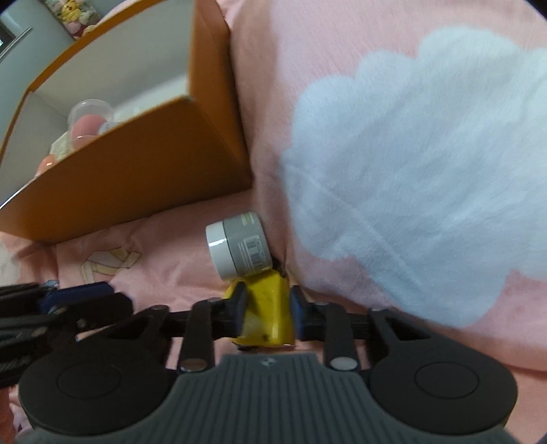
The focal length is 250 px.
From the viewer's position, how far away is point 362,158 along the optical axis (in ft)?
0.28

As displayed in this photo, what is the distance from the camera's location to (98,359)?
50 mm

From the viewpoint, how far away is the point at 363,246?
3.94 inches

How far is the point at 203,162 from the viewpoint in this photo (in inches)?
6.19

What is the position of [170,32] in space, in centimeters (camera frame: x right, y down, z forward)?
(-11.7, -23.2, 21.7)

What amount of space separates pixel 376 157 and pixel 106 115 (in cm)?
29.6

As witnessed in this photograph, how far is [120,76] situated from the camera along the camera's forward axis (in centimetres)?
25.6

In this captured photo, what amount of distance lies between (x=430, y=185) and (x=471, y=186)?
15 mm

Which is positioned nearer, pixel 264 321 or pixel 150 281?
pixel 264 321

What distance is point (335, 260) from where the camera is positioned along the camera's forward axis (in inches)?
4.56

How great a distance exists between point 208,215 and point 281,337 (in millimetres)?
110

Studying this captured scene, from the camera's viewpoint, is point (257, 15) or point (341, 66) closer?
point (341, 66)

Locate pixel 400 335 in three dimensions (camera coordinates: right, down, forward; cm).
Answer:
(4.4, 3.5, 7.3)

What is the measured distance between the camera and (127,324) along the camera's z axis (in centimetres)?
7.2

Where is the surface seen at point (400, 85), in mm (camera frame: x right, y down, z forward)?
(44, -49, 69)

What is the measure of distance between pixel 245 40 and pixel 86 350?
0.21 metres

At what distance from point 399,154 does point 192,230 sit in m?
0.16

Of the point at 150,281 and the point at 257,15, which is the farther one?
the point at 150,281

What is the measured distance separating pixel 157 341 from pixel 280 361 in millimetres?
39

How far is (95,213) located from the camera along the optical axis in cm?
19.3

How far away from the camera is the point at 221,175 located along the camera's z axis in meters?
0.17

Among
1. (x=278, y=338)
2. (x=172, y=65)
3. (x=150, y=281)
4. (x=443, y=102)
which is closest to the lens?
(x=443, y=102)

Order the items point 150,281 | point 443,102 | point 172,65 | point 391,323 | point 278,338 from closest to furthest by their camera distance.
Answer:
point 443,102, point 391,323, point 278,338, point 150,281, point 172,65
